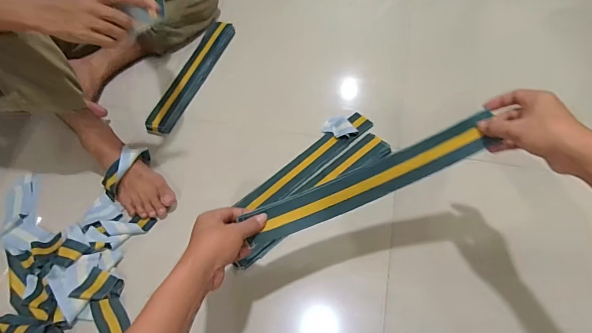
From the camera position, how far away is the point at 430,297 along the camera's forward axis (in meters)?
0.63

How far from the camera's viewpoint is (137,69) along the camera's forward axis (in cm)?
98.9

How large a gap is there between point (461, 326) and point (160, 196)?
0.59m

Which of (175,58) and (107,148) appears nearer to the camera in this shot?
(107,148)

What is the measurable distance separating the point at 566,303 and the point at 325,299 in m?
0.43

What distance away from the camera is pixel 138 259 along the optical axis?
67.9cm

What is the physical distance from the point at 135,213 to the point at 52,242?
6.12 inches

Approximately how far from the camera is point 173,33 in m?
1.00

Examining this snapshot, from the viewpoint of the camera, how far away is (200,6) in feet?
3.38

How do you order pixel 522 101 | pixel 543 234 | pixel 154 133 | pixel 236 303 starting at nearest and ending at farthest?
1. pixel 522 101
2. pixel 236 303
3. pixel 543 234
4. pixel 154 133

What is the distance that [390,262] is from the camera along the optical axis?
2.151 ft

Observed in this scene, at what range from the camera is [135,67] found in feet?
3.26

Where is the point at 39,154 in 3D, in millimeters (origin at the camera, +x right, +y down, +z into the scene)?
(-565, -26, 813)

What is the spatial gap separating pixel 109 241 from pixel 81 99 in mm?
277

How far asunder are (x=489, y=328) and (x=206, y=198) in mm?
559

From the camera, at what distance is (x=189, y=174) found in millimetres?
795

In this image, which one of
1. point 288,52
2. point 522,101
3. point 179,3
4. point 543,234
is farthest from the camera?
point 288,52

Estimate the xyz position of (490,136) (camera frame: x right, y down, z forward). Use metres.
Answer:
(0.270, -0.042, 0.513)

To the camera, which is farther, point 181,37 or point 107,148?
point 181,37

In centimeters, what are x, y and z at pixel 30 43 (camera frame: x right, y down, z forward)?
(-45.3, -21.1, 63.2)

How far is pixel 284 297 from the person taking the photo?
0.63m

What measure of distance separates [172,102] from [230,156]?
0.656 feet

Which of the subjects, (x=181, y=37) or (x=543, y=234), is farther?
(x=181, y=37)
